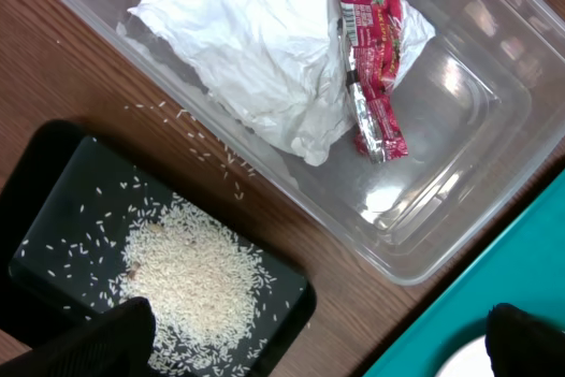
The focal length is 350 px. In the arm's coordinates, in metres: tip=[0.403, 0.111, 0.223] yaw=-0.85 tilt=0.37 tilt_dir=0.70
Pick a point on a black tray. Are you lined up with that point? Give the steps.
Black tray: pixel (69, 165)
Where the gripper would land: (319, 210)
Gap right in the picture ≈ -0.230 m
Gap up in the picture ≈ 0.038 m
Picture right, in the arm's axes = (cos(yaw), sin(yaw)) = (cos(-0.85), sin(-0.85)) = (0.660, -0.751)
Picture up, in the arm's axes = (-sin(yaw), cos(yaw)) = (0.751, 0.660)
Move = gap right · picture right + gap up · picture up = -0.230 · (0.660, -0.751) + 0.038 · (0.751, 0.660) = (-0.123, 0.198) m
Goal = tip + move = (0.403, 0.111) + (-0.123, 0.198) = (0.280, 0.309) m
Length of the move = √((-0.123)² + 0.198²) = 0.233 m
Lined up (within 0.02 m)? 0.233 ≥ 0.02, so no
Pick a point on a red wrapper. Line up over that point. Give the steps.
Red wrapper: pixel (372, 16)
Where the gripper would land: (319, 210)
Gap right in the picture ≈ 0.036 m
Gap up in the picture ≈ 0.147 m
Picture right, in the arm's axes = (cos(yaw), sin(yaw)) = (cos(-0.85), sin(-0.85)) = (0.660, -0.751)
Picture up, in the arm's axes = (-sin(yaw), cos(yaw)) = (0.751, 0.660)
Move = gap right · picture right + gap up · picture up = 0.036 · (0.660, -0.751) + 0.147 · (0.751, 0.660) = (0.134, 0.070) m
Goal = tip + move = (0.403, 0.111) + (0.134, 0.070) = (0.537, 0.181) m
Length of the move = √(0.134² + 0.070²) = 0.151 m
Lined up already (within 0.02 m)? 0.151 ≥ 0.02, so no
